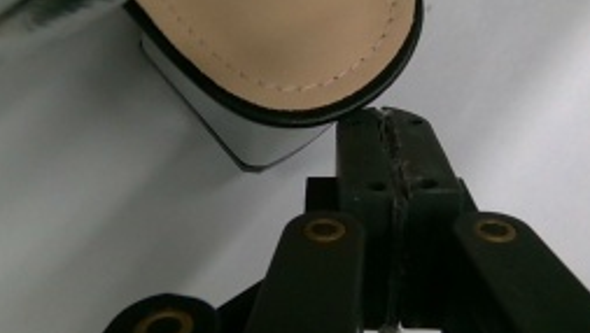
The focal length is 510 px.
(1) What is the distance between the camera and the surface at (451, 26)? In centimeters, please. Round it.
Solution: Around 17 cm.
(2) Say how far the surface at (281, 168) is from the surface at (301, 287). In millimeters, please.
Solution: I get 100 mm.
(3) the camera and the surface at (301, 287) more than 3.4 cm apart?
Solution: Yes
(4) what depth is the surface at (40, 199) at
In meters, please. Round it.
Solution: 0.15 m, roughly.
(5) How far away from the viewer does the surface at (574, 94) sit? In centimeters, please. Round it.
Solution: 18 cm, roughly.
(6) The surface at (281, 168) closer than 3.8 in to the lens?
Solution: No
